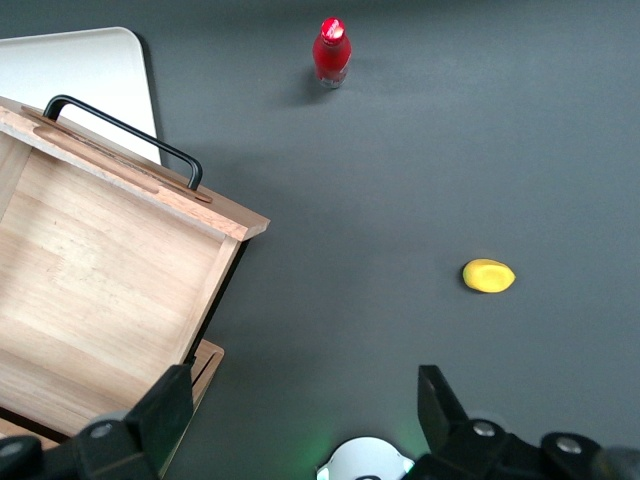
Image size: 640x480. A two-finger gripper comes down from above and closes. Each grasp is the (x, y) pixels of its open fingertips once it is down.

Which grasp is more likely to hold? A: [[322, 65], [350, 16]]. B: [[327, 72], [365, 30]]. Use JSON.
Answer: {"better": "A", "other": "slips"}

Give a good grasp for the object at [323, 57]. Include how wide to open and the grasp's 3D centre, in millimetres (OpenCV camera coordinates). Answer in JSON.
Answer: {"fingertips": [[313, 31], [353, 46]], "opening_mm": 53, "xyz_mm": [10, -250, 475]}

